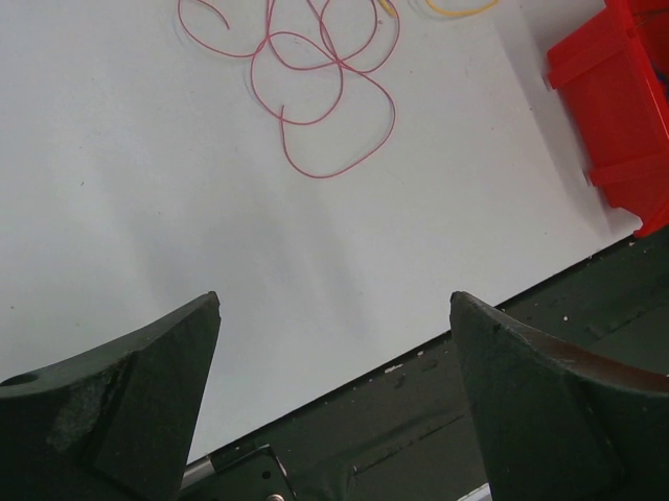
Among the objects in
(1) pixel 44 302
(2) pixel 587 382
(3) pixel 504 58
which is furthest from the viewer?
(3) pixel 504 58

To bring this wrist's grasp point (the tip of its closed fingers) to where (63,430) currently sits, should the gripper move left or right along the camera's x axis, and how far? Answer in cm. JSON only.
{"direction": "left", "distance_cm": 4.3}

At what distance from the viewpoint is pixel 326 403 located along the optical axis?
12.21 inches

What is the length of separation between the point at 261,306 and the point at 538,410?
0.792 feet

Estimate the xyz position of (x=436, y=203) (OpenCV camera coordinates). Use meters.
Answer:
(0.079, -0.041, 0.329)

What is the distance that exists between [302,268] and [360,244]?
48 millimetres

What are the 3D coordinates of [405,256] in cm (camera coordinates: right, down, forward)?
(5.3, 0.2, 32.4)

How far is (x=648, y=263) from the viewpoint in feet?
1.171

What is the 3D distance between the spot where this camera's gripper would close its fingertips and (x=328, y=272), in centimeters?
16.5

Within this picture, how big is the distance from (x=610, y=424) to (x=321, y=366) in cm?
26.1

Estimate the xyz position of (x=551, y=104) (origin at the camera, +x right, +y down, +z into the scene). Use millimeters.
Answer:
(184, -128, 348)

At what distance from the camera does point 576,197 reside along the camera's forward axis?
1.148 ft

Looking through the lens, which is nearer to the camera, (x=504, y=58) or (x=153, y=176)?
(x=153, y=176)

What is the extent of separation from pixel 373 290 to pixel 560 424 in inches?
9.55

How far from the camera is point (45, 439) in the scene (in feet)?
0.202

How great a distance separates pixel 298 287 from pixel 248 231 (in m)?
0.057

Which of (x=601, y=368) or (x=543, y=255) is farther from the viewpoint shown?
(x=543, y=255)

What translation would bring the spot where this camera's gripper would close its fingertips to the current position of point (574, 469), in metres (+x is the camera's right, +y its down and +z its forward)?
(0.045, 0.022, -0.076)

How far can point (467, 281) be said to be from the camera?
0.332 m

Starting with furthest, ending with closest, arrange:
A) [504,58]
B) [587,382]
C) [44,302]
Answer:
[504,58]
[44,302]
[587,382]

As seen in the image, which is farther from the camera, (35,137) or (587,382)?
(35,137)

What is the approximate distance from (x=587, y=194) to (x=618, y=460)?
34.7cm

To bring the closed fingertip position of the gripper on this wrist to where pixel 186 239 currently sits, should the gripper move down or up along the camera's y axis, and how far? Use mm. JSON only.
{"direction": "up", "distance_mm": 28}

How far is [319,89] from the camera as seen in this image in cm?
31.7

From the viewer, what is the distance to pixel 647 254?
0.357m

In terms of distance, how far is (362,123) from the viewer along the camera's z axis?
321 millimetres

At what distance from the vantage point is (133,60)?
0.295m
